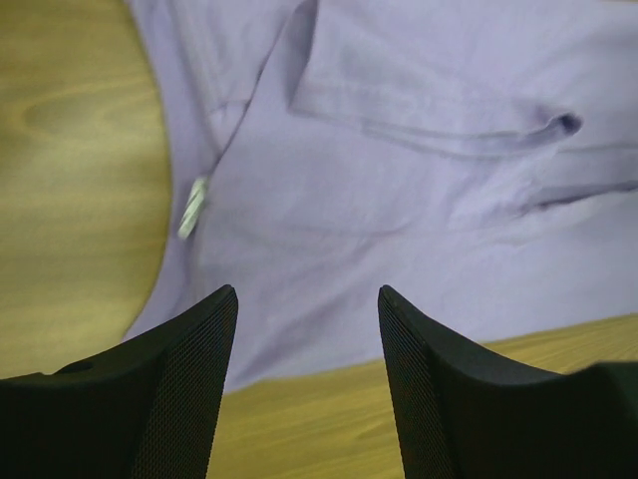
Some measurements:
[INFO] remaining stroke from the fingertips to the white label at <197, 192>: 6.8 cm
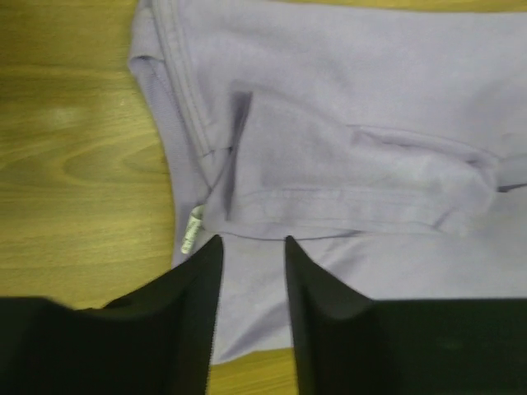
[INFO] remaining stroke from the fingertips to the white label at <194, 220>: 4.5 cm
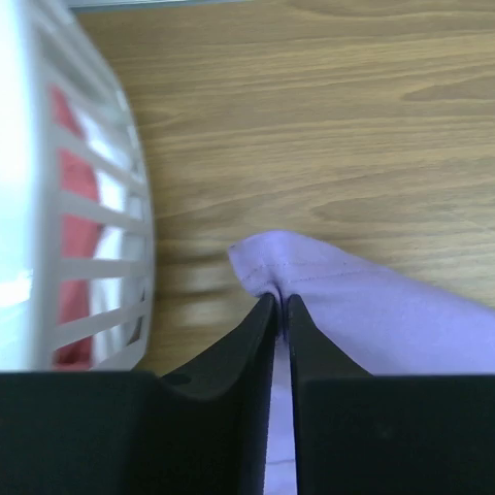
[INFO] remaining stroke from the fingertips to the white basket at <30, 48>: 2.0 cm
